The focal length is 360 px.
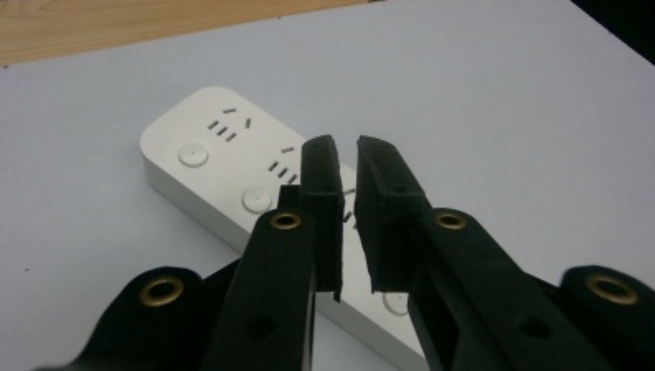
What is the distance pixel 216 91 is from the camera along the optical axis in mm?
214

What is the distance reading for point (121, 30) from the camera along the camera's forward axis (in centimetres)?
28.2

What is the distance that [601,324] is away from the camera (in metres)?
0.058

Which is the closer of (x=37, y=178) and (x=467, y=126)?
(x=37, y=178)

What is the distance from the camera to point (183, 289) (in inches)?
2.44

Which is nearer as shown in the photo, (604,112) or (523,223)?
(523,223)

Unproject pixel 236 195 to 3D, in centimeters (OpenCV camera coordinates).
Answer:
(-4.6, 0.5, 18.2)

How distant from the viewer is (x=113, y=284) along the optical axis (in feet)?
0.582

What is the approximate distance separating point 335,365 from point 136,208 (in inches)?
5.41

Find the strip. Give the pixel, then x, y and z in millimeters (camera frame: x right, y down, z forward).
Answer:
(218, 162), at (-58, -12, 188)

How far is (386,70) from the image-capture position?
12.42 inches

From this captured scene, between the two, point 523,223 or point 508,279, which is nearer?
point 508,279

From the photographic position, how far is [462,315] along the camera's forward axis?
0.059 meters

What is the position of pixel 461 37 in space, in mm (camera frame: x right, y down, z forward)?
(138, -154, 371)

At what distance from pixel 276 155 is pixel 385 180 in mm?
124

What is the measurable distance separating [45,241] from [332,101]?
0.203 m

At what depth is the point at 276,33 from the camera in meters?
0.307

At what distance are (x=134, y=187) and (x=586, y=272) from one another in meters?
0.211
